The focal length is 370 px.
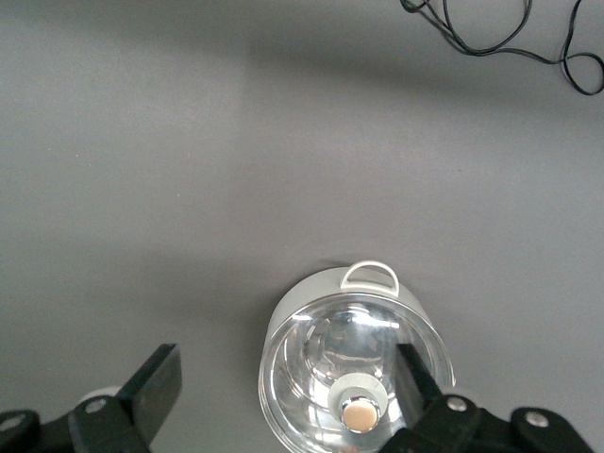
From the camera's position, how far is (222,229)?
0.558 m

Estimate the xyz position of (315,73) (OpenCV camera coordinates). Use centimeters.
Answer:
(1.6, -22.3, 52.4)

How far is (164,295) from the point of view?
0.576m

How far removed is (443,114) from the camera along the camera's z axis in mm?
527

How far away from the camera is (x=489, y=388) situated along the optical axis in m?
0.582

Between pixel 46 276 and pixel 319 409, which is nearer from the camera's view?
pixel 319 409

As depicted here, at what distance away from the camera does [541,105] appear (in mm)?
522

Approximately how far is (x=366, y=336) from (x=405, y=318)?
12.2 centimetres

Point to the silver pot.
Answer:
(350, 373)

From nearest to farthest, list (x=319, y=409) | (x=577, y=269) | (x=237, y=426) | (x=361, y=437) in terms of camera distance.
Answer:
(x=361, y=437)
(x=319, y=409)
(x=577, y=269)
(x=237, y=426)

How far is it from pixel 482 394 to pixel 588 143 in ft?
1.365

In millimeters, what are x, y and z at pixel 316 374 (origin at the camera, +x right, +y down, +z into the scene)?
(18, 223, 554)

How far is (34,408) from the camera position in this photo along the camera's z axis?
23.94 inches

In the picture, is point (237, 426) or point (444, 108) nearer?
point (444, 108)

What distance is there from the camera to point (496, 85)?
1.705ft

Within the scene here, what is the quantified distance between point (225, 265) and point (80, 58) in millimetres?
371

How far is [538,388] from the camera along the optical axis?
58.0 centimetres

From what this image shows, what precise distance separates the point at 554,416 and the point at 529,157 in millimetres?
535
